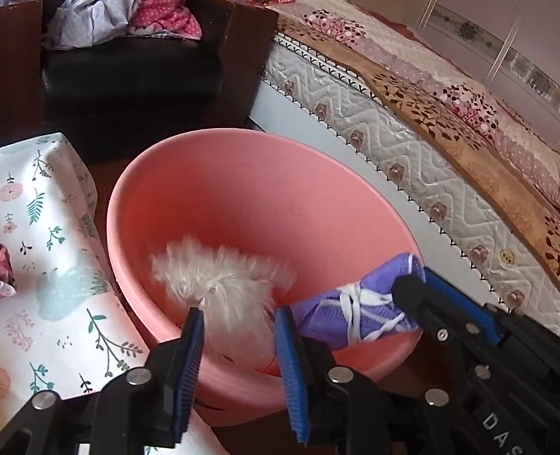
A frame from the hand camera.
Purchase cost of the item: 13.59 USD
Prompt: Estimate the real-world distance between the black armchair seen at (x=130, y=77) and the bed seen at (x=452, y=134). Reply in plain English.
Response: I'd say 856mm.

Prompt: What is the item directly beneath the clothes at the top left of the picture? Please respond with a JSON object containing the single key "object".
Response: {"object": "dark seat"}

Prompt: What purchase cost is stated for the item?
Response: 13.59 USD

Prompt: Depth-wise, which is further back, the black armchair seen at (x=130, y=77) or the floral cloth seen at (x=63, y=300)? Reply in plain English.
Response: The black armchair sits farther back.

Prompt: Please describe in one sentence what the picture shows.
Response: A black gripper is positioned at a pink basin holding a pale fluffy object and a purple item with white straps, with a floral cloth, a dark seat and a bed nearby.

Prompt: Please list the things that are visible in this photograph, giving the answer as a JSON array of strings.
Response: ["pink basin", "purple object with white straps", "pale fluffy object", "black robotic gripper", "floral cloth", "bed", "dark seat", "clothes"]

